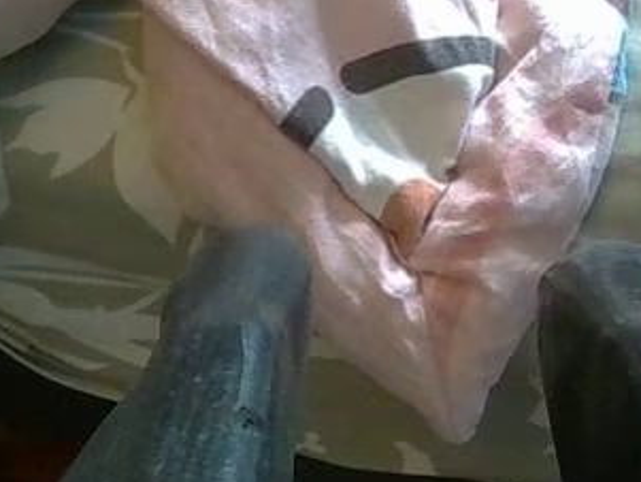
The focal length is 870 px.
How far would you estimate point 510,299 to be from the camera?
0.832 ft

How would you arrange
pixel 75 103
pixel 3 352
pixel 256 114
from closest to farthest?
pixel 256 114 < pixel 75 103 < pixel 3 352

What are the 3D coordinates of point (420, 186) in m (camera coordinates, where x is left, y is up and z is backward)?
(-0.029, 0.016, -0.254)

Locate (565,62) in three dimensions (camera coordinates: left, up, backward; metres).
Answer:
(-0.072, 0.052, -0.253)

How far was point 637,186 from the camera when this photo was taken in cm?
26.1

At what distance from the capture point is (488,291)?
0.251m

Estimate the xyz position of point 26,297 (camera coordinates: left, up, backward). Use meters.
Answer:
(0.115, -0.022, -0.348)

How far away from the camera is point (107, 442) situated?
0.064m

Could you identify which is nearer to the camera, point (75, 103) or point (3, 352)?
point (75, 103)

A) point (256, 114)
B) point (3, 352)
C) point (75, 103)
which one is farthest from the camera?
point (3, 352)

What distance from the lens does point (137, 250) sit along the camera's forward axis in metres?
0.310

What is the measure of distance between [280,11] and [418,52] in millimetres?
42

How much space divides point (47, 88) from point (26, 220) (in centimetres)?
5.2

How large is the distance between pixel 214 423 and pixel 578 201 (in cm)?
21.0

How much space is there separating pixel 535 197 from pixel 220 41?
99mm

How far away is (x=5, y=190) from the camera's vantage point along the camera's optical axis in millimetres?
306

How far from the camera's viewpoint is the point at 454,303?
25.3cm

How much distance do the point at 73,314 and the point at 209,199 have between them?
116 millimetres

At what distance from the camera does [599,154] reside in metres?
0.256

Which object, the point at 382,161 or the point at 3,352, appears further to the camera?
the point at 3,352

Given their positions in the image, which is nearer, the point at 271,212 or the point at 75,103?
the point at 271,212

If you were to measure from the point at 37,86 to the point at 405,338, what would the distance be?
0.480 feet

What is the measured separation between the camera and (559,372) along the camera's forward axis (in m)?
0.097
